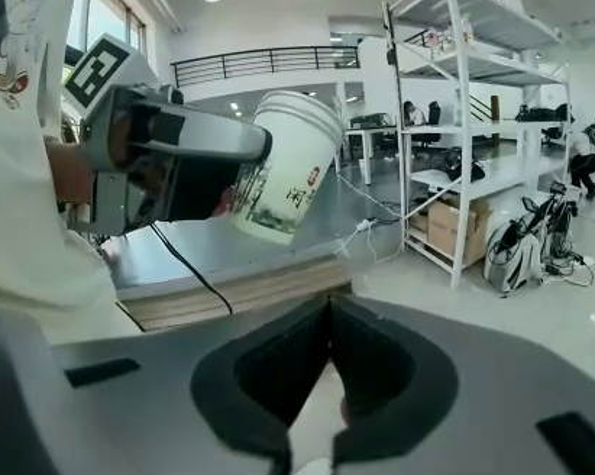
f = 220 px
- what is distance of the point at <375, 178> to the camera
A rough figure will do. Write numbers in words.
- Two hundred ninety-one centimetres
- Could you check which is nearer to the camera, the point at <217, 245> or the point at <223, 39>?
- The point at <217, 245>
- Determine whether the point at <352, 84> or the point at <513, 215> is closer to the camera.
- The point at <513, 215>
- Can you tell how far the point at <191, 22> is from the camera? A rough figure will do. Write numbers in words.
- Four hundred eighteen centimetres
